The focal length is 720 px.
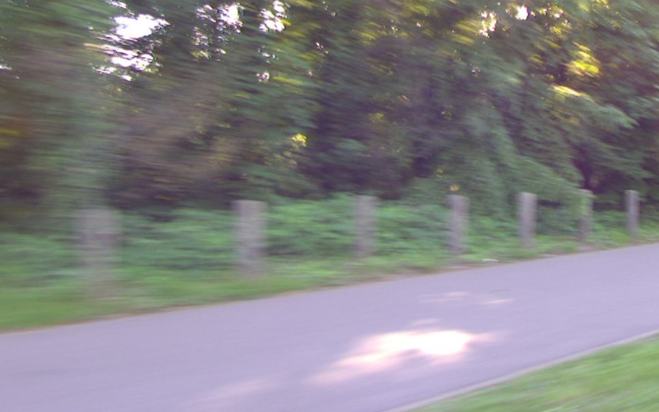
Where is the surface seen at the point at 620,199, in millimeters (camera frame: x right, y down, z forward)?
(6508, -141, 15865)

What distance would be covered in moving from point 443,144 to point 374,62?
88.4 inches

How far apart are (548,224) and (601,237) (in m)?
0.93

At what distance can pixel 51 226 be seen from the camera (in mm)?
8424

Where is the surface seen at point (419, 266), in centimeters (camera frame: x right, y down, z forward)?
(117, 73, 923)

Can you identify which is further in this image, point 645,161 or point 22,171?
point 645,161

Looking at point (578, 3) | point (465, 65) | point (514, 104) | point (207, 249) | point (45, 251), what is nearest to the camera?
point (45, 251)

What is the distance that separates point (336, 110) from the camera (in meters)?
13.0

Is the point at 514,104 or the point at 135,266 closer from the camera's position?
the point at 135,266

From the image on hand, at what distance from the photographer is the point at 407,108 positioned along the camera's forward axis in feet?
47.4

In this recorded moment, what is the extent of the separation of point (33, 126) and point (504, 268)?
19.6 ft

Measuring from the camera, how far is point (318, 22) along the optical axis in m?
14.5

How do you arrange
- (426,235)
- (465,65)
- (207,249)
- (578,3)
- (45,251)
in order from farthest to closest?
(578,3)
(465,65)
(426,235)
(207,249)
(45,251)

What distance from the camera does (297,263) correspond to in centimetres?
881

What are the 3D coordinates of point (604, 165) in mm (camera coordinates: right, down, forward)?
(5761, -818, 14810)

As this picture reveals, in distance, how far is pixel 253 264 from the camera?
28.1ft

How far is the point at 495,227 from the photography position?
38.8 ft

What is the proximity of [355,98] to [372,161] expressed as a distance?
1231 mm

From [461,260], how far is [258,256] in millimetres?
2762

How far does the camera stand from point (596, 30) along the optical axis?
16.5 metres

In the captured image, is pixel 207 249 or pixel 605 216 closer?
pixel 207 249

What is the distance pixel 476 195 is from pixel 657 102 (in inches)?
183

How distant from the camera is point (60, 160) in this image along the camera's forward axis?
850 centimetres
